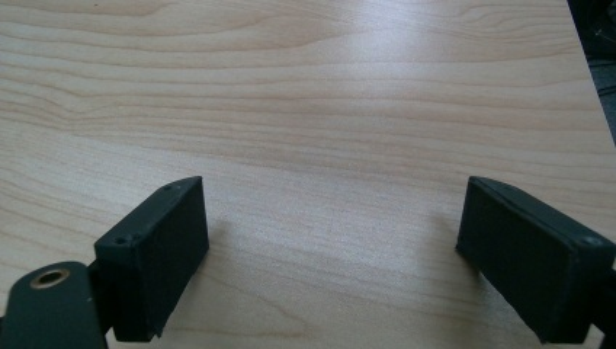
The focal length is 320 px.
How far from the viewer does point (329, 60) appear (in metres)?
0.144

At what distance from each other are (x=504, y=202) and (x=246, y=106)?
9.8 centimetres

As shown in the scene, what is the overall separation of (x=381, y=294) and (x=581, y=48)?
6.00 inches

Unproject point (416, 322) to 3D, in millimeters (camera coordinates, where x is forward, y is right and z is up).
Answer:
(94, 33, -44)

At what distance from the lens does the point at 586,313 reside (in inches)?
2.36

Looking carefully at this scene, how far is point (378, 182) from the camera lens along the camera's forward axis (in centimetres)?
11.5

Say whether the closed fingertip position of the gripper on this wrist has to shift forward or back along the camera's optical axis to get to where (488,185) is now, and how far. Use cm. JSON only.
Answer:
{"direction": "back", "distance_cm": 3.1}

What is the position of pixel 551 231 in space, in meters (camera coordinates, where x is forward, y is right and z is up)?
(0.062, 0.048, -0.011)

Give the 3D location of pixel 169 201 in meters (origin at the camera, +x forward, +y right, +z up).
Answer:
(0.074, -0.033, -0.006)

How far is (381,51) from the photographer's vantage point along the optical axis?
14.7 cm

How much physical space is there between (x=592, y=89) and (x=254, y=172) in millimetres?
149

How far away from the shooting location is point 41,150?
12.2cm

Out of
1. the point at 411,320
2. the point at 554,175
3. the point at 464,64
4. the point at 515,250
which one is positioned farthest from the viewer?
the point at 464,64

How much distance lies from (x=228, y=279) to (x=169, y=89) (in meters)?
0.086

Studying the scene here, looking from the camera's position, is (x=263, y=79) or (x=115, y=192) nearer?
(x=115, y=192)

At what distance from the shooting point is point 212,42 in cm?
14.9

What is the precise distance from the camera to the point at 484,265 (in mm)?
81

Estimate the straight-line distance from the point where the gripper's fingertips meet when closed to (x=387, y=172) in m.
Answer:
0.023

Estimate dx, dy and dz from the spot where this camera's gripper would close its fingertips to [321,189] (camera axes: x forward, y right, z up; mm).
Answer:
(2, -4, 1)

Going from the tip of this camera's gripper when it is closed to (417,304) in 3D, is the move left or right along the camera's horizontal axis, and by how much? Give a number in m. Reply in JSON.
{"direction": "right", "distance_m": 0.025}

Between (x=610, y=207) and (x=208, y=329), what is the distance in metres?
0.142

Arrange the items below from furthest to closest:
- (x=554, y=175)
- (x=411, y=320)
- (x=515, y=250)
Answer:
(x=554, y=175) → (x=411, y=320) → (x=515, y=250)

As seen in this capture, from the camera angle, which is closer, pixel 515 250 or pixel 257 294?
pixel 515 250

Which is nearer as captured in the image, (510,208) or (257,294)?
(510,208)

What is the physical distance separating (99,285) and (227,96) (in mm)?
92

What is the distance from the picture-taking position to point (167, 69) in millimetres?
142

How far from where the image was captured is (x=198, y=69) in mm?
142
